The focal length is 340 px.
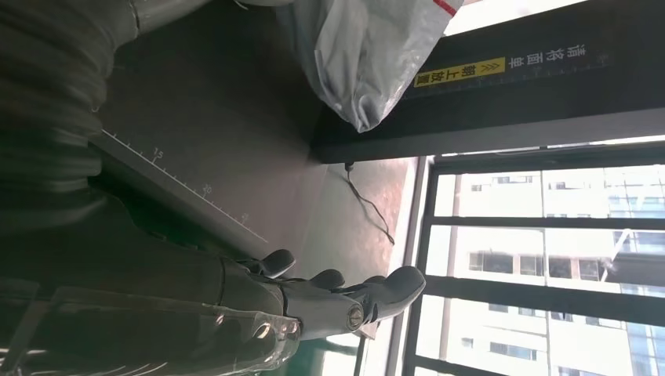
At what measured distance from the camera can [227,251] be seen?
1.047 ft

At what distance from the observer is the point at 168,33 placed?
246mm
